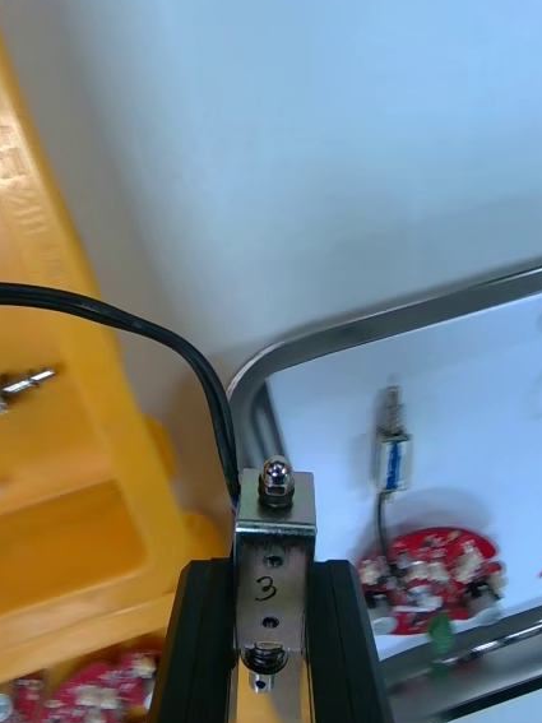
Camera-wise, the point at [107, 401] or the point at [79, 638], which is closer?
Answer: the point at [107, 401]
please estimate depth for the metal tray at [361, 334]
Answer: approximately 21.6 cm
How much larger is the depth of the point at [536, 392] than that of the point at [222, 244]?
Answer: approximately 4.9 cm
Distance between the yellow bin at [55, 480] and the point at [107, 401] please
Answer: approximately 10.2 cm
